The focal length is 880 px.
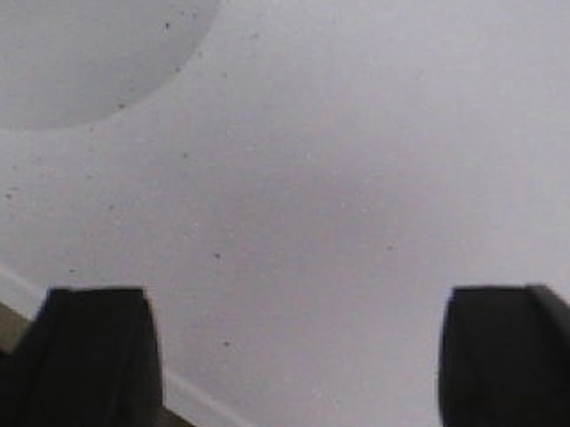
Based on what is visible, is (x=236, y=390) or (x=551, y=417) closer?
(x=551, y=417)

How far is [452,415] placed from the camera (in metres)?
0.110

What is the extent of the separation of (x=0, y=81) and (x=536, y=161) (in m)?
0.192

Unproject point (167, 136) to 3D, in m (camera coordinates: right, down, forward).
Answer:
(-0.041, -0.027, 0.307)

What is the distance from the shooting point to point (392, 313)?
0.303m

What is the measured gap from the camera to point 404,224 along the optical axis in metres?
0.308

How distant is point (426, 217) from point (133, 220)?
0.101 m

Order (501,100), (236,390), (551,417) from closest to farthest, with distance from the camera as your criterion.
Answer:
(551,417)
(236,390)
(501,100)

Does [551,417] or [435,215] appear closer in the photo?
[551,417]

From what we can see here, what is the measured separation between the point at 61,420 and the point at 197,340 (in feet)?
0.686

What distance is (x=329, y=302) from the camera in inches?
11.90

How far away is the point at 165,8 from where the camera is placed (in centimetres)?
31.4

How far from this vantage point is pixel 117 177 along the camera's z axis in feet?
0.998

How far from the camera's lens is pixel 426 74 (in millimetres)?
316

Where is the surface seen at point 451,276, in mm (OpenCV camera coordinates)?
(57, 21, 306)

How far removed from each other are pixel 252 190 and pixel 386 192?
47 millimetres

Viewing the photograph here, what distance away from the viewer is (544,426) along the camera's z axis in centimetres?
9.1

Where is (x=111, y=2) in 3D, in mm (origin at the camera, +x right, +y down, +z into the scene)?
(-63, -76, 313)

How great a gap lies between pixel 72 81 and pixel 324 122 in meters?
0.091

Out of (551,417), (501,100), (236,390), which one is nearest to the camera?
(551,417)

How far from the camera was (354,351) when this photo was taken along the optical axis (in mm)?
300

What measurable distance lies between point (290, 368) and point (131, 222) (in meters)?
0.072

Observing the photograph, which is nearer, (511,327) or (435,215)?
(511,327)
